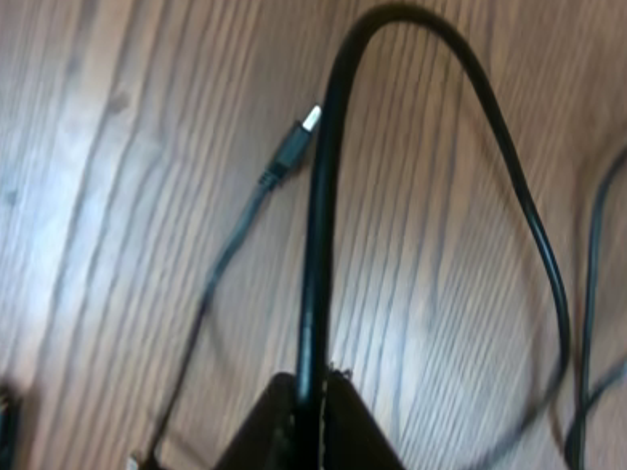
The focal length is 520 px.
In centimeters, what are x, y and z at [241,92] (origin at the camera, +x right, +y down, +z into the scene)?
(-3.6, -7.2, 25.9)

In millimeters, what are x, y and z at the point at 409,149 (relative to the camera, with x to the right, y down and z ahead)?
(47, -42, 256)

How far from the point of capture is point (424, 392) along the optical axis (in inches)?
10.62

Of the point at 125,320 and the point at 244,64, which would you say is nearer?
the point at 244,64

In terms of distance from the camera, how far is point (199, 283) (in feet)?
0.897

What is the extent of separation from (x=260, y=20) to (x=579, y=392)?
246 mm

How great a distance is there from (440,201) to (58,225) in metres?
0.199

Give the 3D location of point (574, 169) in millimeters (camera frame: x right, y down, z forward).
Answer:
(127, -32, 250)

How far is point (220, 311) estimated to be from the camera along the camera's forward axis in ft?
0.900

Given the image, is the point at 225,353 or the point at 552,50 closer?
the point at 552,50

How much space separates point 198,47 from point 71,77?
0.226ft

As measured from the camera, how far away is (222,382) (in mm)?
279

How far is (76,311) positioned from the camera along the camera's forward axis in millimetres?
282

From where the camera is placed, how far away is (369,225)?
262 millimetres

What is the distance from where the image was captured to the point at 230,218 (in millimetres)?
268

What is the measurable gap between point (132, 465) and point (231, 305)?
0.354ft

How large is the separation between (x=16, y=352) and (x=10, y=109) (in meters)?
0.131

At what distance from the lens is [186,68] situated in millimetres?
260

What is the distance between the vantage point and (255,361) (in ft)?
0.906

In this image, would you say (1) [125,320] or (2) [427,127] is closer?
(2) [427,127]

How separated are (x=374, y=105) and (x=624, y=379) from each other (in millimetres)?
186
